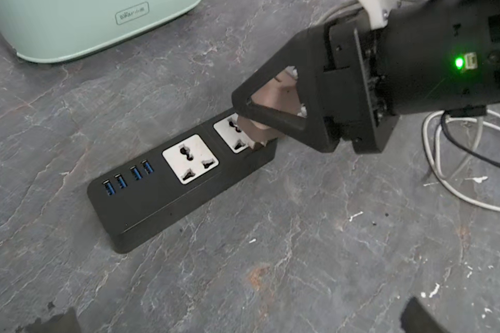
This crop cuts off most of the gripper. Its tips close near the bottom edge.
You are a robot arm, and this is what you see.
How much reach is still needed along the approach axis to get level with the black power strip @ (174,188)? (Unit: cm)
15.2 cm

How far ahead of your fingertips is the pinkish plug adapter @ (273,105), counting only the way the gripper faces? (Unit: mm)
150 mm

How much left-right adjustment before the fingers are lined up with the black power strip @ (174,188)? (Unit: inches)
1.9 in left

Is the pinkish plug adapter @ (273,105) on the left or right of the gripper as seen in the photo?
Right

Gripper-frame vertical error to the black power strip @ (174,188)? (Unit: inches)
2.6 in down

